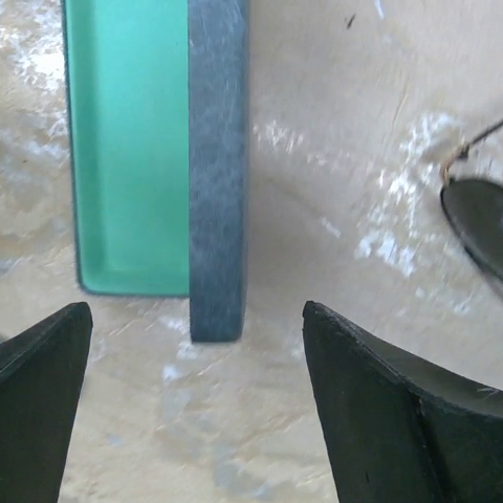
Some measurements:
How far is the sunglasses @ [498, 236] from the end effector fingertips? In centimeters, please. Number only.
12.4
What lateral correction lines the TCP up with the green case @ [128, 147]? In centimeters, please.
left: 3.2
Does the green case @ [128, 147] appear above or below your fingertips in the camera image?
above
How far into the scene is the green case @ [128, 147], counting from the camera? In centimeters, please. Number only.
22.0
